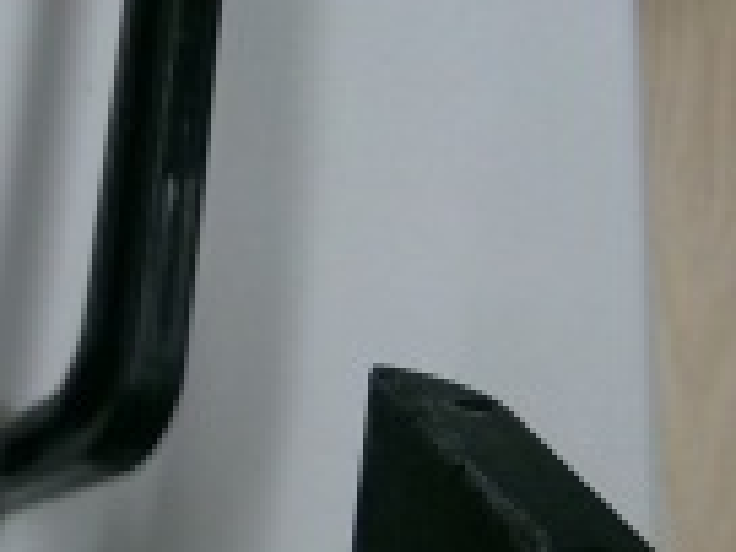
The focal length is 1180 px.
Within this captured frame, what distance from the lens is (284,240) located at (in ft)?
0.547

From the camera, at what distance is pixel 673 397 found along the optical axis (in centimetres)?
32.9

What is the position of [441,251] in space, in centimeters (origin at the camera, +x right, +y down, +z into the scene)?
(0.9, -0.3, 17.1)

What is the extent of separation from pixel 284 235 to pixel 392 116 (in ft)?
0.084

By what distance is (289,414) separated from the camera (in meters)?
0.156

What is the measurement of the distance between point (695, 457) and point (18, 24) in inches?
8.53

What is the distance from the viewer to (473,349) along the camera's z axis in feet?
0.545

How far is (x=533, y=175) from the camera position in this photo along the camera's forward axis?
7.07 inches

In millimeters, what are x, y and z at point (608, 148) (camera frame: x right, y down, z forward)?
(33, -18, 184)

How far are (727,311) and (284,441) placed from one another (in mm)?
215

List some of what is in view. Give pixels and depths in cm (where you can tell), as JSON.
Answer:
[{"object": "black handle", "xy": [148, 197]}, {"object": "lid", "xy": [435, 143], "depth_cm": 17.8}]

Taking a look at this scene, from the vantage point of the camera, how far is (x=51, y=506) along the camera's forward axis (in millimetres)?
142

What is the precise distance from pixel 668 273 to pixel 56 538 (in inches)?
9.23

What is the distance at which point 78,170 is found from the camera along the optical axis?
0.166m

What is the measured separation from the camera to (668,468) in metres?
0.321
